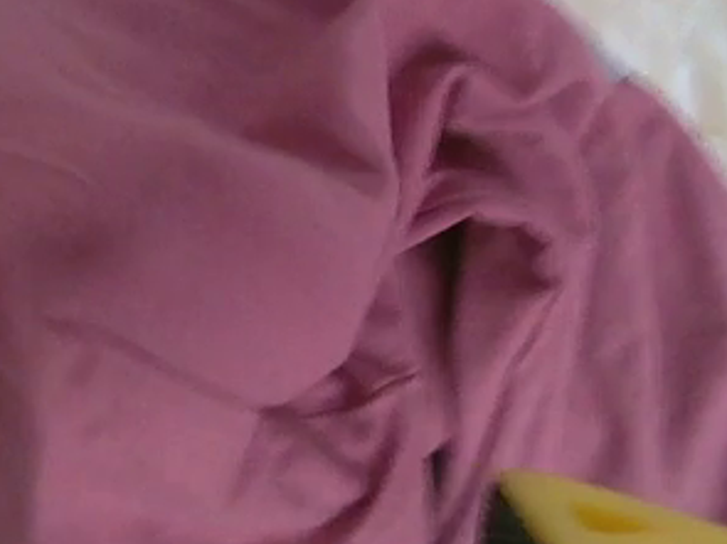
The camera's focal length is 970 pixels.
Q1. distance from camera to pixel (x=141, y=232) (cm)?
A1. Estimated at 16.1 centimetres.

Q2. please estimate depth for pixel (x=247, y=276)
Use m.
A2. Roughly 0.174 metres.

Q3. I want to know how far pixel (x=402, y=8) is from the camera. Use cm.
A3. 21.8 centimetres, roughly.

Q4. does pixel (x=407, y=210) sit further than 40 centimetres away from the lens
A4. no

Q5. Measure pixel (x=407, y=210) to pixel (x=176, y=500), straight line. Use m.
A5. Looks like 0.079 metres.

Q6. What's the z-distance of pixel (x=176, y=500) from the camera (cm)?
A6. Roughly 18.3 centimetres from the viewpoint.

